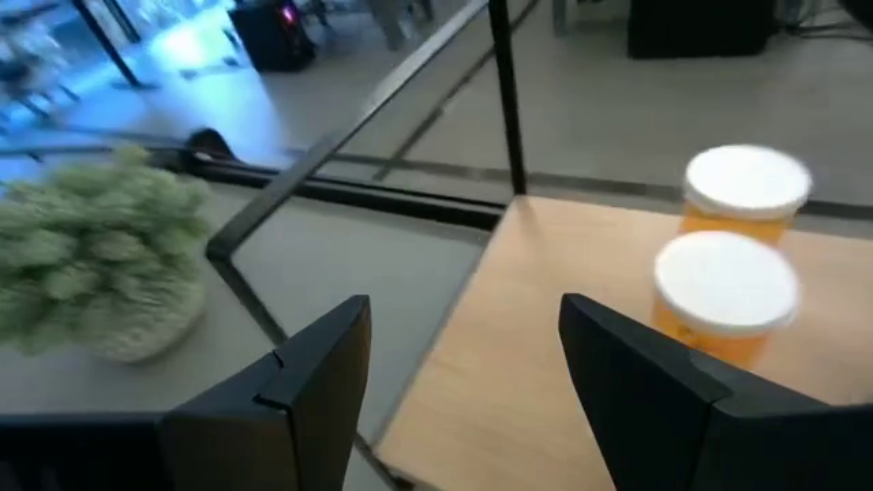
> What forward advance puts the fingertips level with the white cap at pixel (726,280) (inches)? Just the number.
1.8
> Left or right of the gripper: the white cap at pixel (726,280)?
right
